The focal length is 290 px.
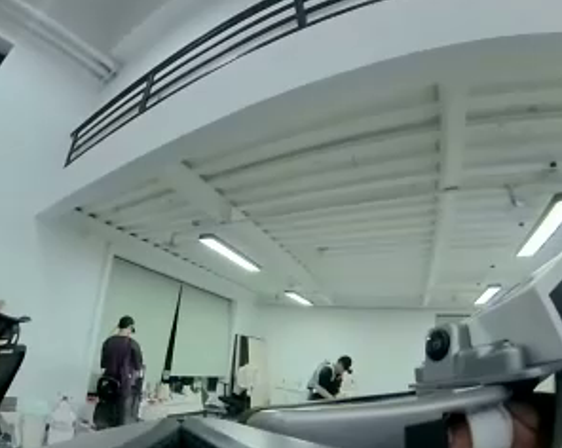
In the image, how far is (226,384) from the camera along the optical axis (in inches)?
222.06

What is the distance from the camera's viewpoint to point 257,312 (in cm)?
681.3

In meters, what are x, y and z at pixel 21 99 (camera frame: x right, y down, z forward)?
(-3.128, -1.847, 2.675)

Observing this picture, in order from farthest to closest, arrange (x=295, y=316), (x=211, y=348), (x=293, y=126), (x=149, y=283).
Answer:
(x=295, y=316)
(x=211, y=348)
(x=149, y=283)
(x=293, y=126)

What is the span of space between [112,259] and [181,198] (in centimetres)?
166.1

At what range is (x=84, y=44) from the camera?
3.200 meters

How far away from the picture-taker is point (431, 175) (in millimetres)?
2447

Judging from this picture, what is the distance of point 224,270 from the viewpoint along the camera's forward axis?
17.864ft

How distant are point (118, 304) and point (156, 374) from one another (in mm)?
1472

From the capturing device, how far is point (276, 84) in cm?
154.2

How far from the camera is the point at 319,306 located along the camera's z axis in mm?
6518

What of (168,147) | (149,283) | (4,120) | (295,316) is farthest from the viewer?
(295,316)

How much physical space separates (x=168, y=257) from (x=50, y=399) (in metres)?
2.954

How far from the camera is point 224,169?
2529mm

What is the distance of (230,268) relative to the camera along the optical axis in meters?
5.275

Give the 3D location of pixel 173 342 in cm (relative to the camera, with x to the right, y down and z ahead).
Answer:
(-183.2, 211.5, 455.8)

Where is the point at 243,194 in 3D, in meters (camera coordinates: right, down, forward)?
(-0.356, -0.296, 2.895)

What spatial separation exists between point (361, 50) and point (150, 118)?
57.94 inches

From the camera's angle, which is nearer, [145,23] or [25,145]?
[25,145]

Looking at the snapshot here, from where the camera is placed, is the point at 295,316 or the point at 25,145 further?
the point at 295,316

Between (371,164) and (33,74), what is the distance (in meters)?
4.261

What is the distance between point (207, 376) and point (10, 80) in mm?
6182
